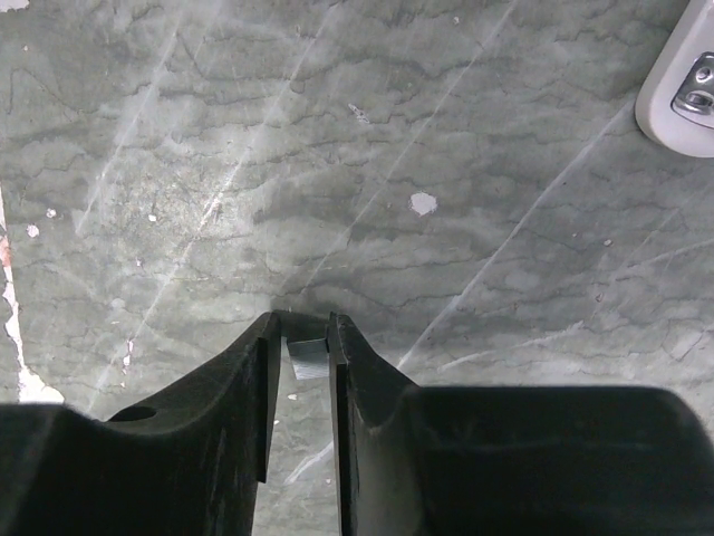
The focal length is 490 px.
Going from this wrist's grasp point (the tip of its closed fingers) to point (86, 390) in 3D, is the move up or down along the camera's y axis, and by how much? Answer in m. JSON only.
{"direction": "down", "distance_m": 0.025}

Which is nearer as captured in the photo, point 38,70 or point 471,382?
point 38,70

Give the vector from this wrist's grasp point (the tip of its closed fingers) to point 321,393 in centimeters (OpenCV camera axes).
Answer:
(0.4, 2.5, 1.7)

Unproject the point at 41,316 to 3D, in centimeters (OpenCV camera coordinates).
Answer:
(-10.0, 1.5, 14.7)

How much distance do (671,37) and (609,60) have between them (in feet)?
0.043

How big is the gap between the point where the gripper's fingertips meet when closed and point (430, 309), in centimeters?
3.9

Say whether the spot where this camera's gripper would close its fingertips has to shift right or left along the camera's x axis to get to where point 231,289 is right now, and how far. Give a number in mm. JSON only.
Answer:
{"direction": "left", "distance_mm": 22}

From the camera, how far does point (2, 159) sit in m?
0.124

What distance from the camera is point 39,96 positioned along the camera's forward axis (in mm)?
117

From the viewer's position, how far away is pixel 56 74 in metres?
0.115

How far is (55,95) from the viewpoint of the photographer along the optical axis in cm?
11.7

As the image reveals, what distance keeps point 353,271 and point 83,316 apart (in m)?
0.087

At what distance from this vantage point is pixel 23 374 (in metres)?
0.157

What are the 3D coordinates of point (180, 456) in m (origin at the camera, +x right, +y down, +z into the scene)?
(-0.019, 0.020, 0.050)

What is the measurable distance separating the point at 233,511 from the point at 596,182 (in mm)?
120

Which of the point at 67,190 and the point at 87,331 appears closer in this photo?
the point at 67,190

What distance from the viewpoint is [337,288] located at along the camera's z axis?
147 mm

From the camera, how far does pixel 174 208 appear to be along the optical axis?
0.132 meters

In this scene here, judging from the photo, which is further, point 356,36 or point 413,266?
point 413,266

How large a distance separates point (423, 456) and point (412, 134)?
4.08 inches

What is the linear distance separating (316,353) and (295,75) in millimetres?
84

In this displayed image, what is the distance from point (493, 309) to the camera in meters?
0.153

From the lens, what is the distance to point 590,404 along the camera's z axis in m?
0.035

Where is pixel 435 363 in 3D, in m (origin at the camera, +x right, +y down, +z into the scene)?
(0.026, 0.031, 0.162)

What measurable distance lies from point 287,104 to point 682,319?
5.41 inches
